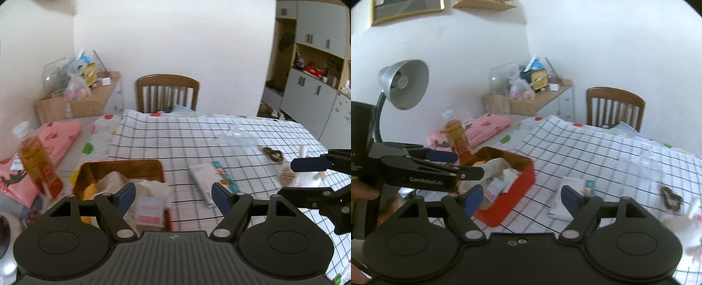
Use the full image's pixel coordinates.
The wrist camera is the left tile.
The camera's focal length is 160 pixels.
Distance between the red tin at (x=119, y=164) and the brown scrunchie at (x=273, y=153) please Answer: 47.8 centimeters
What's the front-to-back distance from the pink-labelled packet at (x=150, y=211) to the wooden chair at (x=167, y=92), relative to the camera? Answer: 94.8 centimeters
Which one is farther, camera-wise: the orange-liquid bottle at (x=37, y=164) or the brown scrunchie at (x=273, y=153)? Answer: the brown scrunchie
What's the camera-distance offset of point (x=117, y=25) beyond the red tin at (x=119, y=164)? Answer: 53.3 centimeters
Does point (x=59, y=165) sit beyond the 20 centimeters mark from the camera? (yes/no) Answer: yes
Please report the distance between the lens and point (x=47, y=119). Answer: 58.5 centimeters
